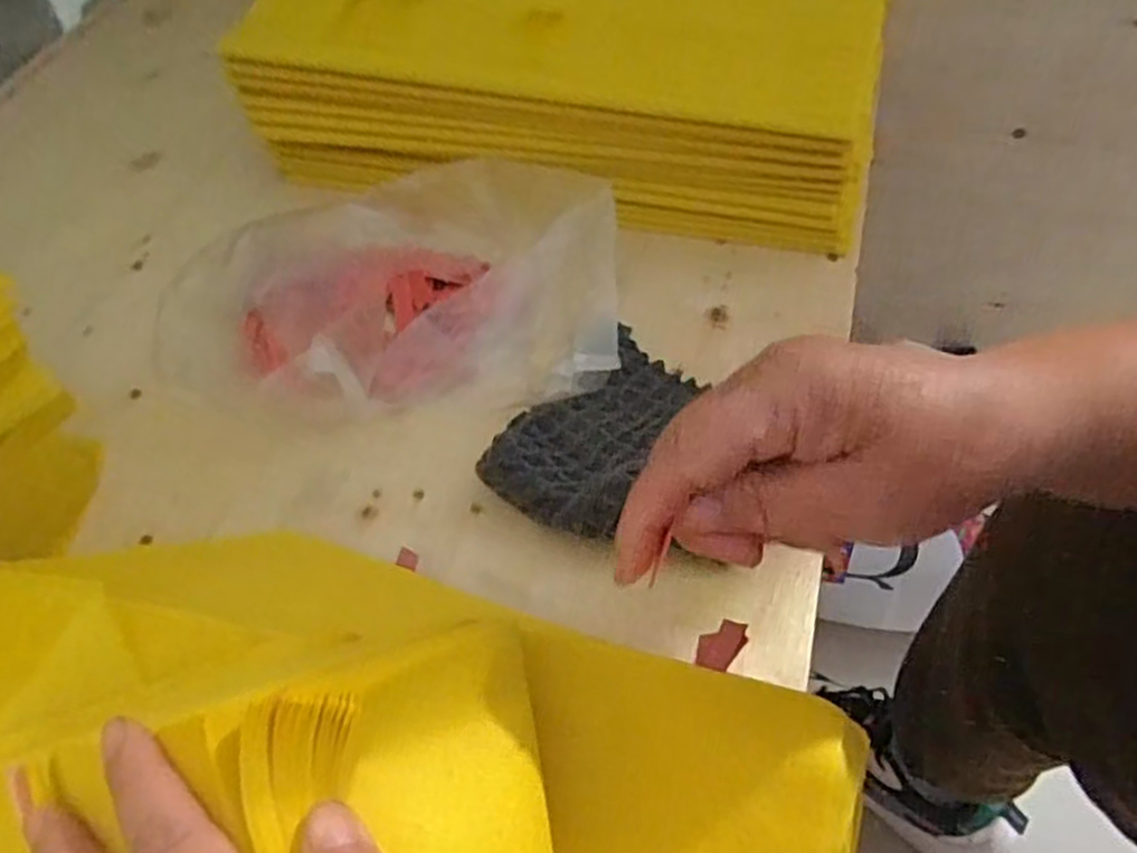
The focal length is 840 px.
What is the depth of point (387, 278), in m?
0.403
